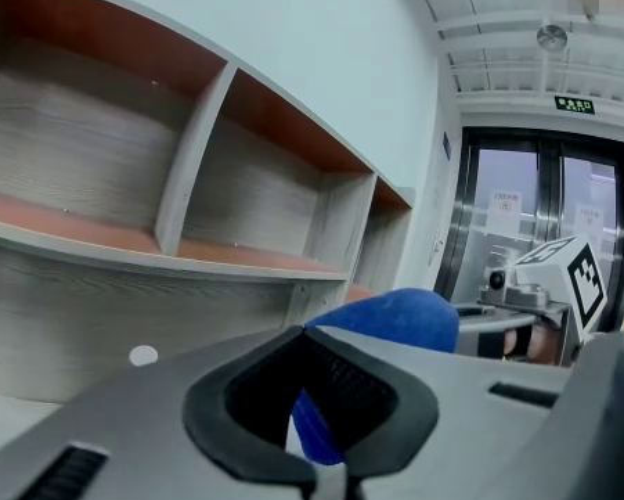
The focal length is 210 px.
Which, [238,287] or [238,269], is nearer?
[238,269]

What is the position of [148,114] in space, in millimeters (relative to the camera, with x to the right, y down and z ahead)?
(-225, -182, 204)

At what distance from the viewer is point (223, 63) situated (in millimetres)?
153

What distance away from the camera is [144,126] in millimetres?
206

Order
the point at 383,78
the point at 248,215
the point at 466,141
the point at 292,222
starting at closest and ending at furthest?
the point at 248,215
the point at 292,222
the point at 383,78
the point at 466,141

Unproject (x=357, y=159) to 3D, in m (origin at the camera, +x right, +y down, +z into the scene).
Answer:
(0.082, -0.158, 0.343)

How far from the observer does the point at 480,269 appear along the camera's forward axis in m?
1.81

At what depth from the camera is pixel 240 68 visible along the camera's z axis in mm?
161

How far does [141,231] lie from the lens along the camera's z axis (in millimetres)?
228

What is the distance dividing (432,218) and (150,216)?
5.601 feet

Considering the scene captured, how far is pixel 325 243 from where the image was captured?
441 millimetres

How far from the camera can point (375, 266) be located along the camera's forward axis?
2.075 ft

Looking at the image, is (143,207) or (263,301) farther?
(263,301)

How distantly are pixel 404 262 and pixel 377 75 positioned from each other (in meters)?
0.82

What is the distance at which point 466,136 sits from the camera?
1850 mm

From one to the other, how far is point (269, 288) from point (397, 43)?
3.377ft

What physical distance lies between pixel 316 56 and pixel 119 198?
485 millimetres

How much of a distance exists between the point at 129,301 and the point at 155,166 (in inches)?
8.17

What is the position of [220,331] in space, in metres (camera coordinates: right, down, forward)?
(-0.179, 0.166, 0.385)

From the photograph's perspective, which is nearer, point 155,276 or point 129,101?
point 129,101

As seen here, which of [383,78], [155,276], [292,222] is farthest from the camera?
[383,78]

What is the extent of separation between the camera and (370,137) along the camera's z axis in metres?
0.57

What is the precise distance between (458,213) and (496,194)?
46.1cm
